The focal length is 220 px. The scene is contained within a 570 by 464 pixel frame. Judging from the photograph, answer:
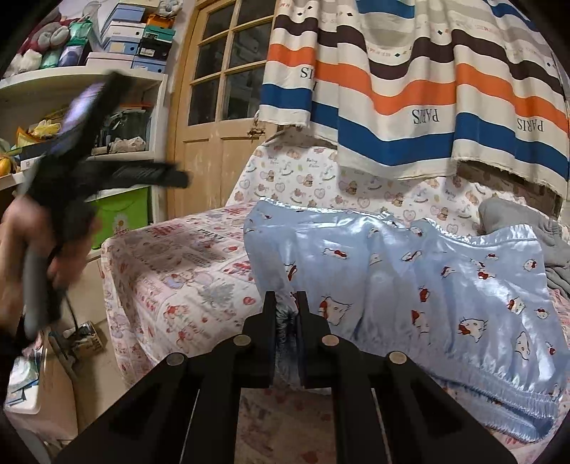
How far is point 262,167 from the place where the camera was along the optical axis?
669mm

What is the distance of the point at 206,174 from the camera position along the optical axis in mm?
1040

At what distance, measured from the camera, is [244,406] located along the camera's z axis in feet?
0.328

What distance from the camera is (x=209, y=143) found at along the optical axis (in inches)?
38.60

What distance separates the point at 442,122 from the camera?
15.07 inches

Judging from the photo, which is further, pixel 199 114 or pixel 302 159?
pixel 199 114

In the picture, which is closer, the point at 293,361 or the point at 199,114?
the point at 293,361

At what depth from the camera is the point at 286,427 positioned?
0.088 meters

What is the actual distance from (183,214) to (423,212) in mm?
1200

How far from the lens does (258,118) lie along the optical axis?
0.529 m

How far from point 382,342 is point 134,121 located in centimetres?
133.1

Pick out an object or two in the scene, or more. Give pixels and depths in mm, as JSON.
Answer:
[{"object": "bed", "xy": [185, 257], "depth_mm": 226}]

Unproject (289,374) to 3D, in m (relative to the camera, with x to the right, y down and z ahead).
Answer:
(0.002, 0.072, 0.101)

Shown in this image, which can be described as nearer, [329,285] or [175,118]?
[329,285]

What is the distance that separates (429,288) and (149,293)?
24.4 cm

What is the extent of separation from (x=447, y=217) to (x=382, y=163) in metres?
0.233

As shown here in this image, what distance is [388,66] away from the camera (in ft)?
1.347

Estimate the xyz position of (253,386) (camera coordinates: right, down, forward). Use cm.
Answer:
(-1.1, 5.1, 6.4)
